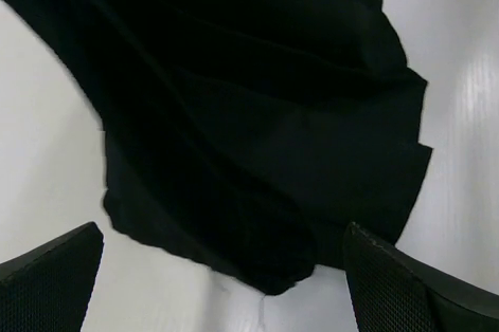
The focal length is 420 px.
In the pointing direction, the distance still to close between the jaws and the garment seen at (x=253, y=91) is 20.6 cm.
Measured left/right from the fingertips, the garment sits 1.9 cm to the right.
